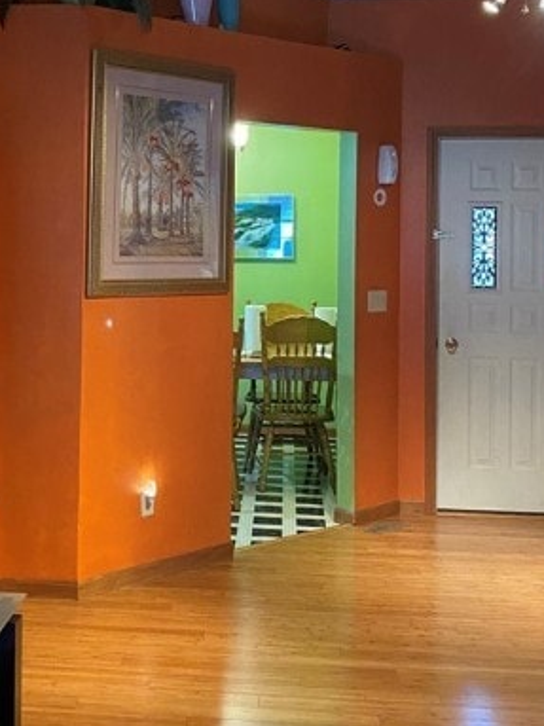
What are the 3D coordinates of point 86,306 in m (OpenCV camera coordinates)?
(-0.72, -0.22, 3.94)

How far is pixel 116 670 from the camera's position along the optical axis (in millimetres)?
3523

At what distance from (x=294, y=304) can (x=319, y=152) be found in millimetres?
1066

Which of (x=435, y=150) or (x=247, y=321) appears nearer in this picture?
(x=435, y=150)

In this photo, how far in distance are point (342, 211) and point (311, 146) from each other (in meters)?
1.89

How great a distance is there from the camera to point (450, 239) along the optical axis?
544 cm

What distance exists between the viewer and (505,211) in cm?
543

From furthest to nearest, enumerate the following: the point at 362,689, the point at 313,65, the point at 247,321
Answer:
the point at 247,321
the point at 313,65
the point at 362,689

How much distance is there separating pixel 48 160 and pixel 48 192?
0.13 m

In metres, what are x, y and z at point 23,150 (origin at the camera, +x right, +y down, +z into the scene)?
(-0.97, -0.82, 3.88)

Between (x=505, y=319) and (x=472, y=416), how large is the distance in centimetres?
53

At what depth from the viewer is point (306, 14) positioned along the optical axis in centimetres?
508

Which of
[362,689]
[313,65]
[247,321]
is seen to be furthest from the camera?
[247,321]

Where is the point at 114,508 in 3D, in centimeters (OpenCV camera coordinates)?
(-63, 58, 418)

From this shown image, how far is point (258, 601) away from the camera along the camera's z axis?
13.8ft

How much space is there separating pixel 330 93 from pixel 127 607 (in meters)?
2.50

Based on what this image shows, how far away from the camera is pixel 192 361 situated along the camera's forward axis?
14.4 feet

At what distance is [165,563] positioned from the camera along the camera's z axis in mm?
4420

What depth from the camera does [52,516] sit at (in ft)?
13.3

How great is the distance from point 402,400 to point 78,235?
224 centimetres

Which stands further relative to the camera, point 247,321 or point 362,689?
point 247,321

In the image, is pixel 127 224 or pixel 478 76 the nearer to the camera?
pixel 127 224

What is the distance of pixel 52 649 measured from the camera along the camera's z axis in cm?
365
